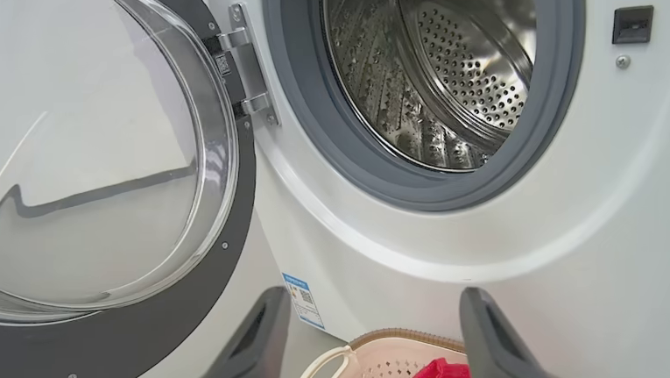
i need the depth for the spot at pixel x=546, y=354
43.1 cm

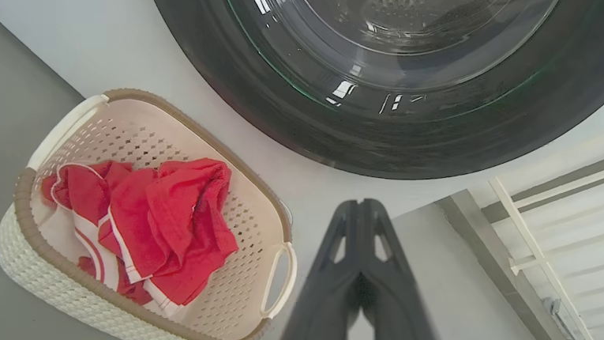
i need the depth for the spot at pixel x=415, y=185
51.7 cm

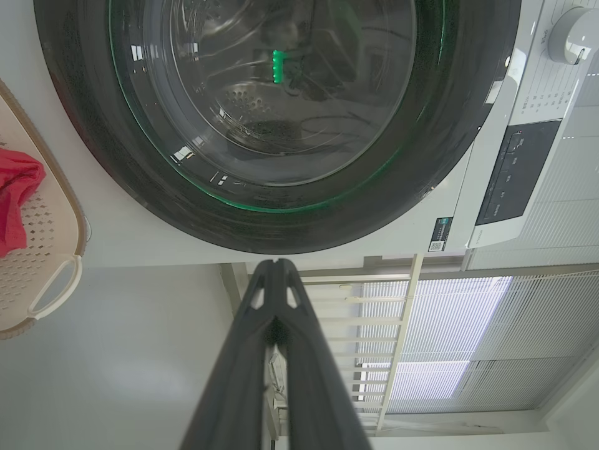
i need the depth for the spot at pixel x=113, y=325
74.6 cm

